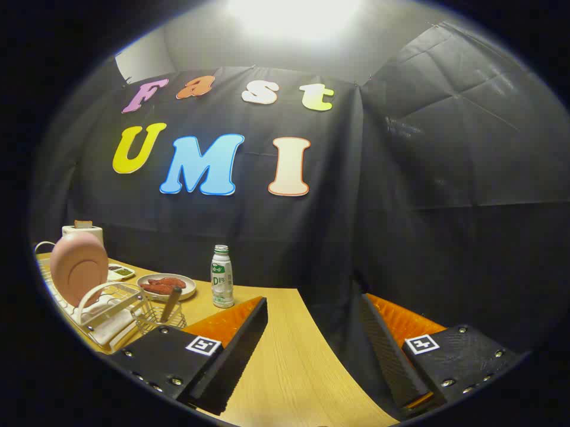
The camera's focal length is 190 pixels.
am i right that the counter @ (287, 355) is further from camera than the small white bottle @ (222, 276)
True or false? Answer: False.
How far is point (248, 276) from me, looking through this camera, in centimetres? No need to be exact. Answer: 70 centimetres.
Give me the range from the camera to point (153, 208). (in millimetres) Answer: 695 millimetres.
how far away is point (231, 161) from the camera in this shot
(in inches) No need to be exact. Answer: 31 inches.
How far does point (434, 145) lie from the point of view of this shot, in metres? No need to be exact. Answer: 0.44 metres.
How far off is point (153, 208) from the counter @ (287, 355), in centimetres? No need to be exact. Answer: 78 centimetres.
